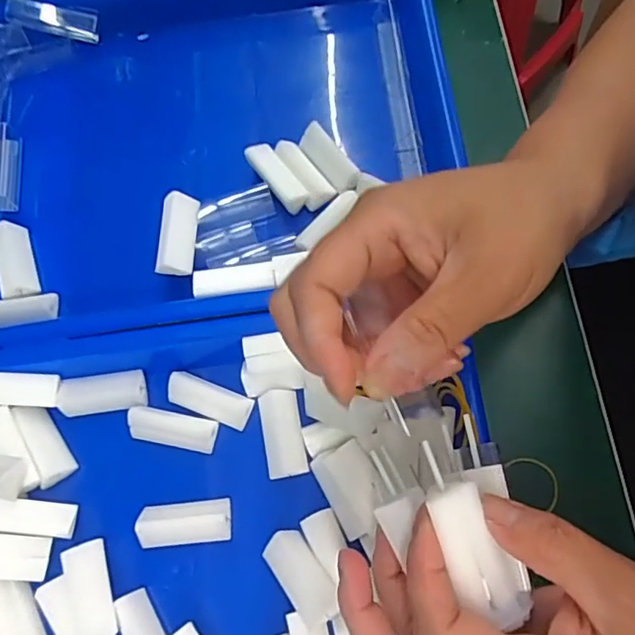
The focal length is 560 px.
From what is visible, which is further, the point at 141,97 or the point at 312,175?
the point at 141,97

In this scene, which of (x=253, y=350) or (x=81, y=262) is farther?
(x=81, y=262)

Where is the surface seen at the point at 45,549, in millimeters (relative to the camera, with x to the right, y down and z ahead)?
(-136, 117, 282)

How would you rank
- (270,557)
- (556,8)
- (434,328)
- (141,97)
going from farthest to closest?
1. (556,8)
2. (141,97)
3. (270,557)
4. (434,328)

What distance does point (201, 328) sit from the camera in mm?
305

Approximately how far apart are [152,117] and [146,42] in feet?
0.181

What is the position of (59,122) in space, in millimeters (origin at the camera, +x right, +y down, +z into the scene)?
(-175, -133, 398)

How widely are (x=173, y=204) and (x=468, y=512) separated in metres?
0.232

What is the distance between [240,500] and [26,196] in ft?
0.786

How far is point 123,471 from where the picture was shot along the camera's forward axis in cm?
30.7

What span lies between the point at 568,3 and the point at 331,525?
1373mm

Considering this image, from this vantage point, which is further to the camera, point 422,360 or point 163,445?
point 163,445

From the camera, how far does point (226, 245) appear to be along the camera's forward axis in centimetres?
33.1

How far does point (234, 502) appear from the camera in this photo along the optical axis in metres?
0.293

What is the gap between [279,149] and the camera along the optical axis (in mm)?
353

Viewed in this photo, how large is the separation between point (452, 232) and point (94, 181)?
289mm

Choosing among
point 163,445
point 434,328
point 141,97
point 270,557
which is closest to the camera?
point 434,328

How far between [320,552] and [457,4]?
14.85 inches

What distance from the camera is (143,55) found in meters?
0.410

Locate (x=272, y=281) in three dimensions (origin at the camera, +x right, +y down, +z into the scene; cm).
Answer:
(-2.5, -1.9, 31.6)

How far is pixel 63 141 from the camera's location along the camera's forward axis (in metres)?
0.393

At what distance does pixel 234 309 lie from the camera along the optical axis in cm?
30.7

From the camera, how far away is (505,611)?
0.185 m
